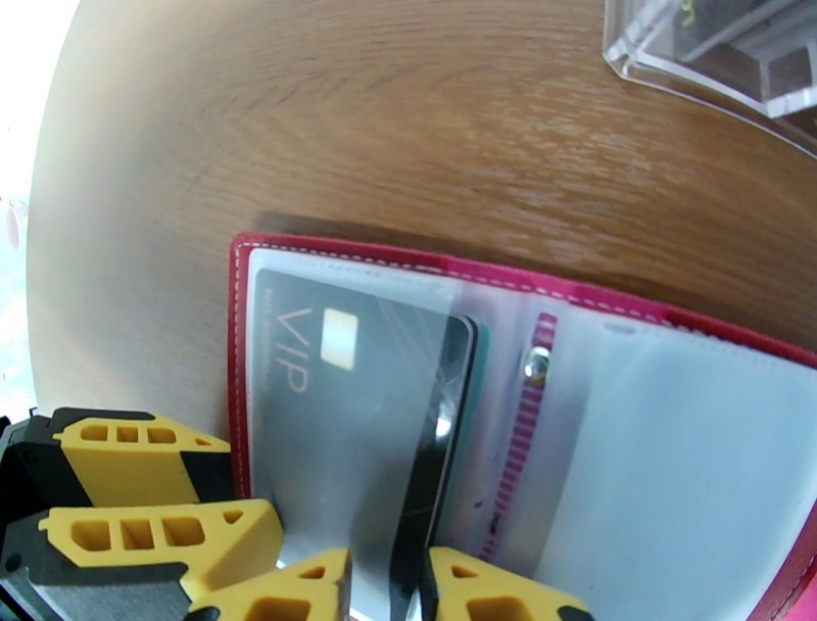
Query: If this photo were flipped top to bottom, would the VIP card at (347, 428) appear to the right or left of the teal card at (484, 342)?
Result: left
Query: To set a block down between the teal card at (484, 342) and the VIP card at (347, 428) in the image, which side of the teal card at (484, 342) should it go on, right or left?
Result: left
